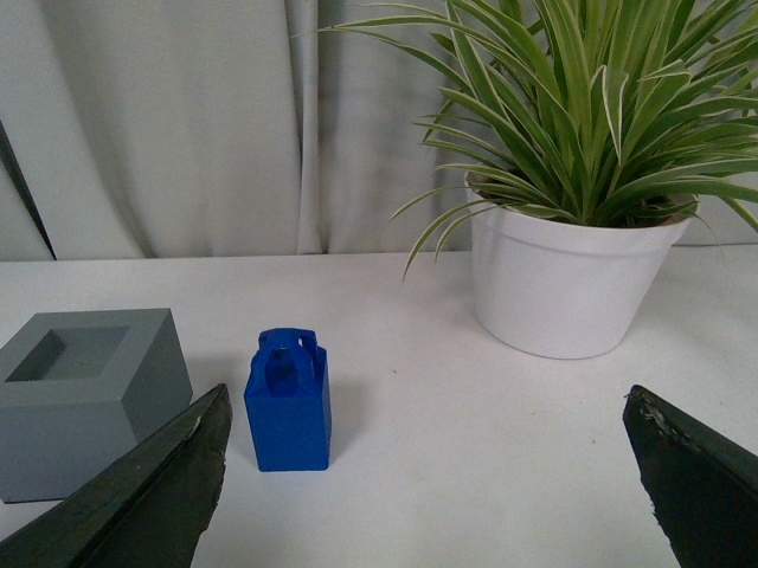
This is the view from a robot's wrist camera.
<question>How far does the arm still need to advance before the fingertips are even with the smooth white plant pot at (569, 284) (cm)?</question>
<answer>24.1 centimeters</answer>
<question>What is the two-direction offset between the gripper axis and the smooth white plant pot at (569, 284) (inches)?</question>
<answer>right by 5.4 inches, down by 4.3 inches</answer>
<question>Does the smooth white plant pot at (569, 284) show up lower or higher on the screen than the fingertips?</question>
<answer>higher</answer>
